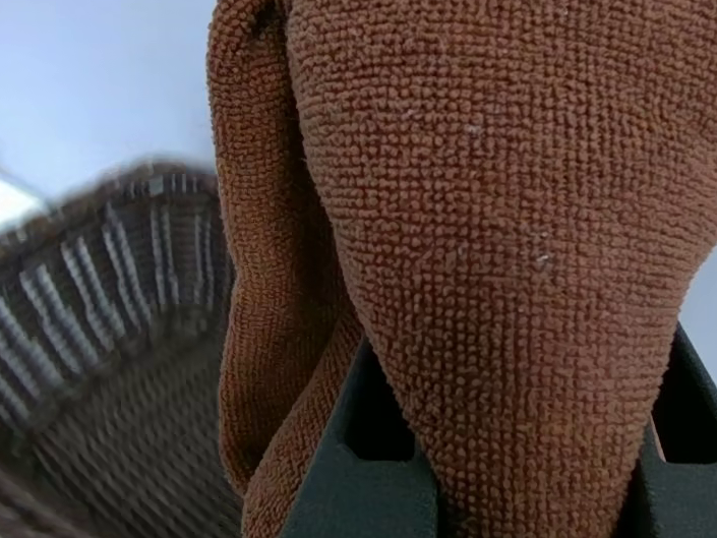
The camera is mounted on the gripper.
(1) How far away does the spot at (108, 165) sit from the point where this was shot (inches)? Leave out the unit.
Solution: 18.3
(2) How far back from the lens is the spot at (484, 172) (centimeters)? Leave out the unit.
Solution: 6.3
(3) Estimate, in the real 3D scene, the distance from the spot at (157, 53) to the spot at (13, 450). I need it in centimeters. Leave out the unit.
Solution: 21.6
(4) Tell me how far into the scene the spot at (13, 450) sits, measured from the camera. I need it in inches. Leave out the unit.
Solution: 13.3
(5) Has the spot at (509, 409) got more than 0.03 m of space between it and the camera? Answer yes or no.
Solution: Yes.
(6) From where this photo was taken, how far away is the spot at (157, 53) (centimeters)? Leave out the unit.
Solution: 38.0
